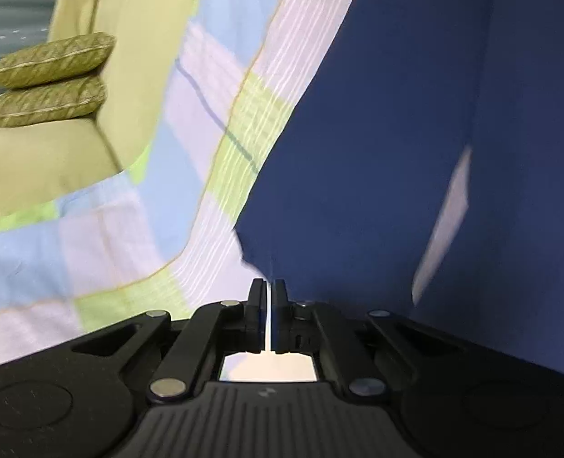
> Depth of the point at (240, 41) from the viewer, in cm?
It's 31.0 centimeters away.
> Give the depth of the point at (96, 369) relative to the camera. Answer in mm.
61 millimeters from the camera.
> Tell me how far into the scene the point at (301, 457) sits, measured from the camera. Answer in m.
Roughly 0.046 meters.
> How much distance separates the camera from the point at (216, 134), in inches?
Its depth is about 13.9 inches.
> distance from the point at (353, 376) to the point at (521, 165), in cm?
It comes to 14.9 centimeters.
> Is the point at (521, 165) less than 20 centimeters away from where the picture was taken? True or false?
true
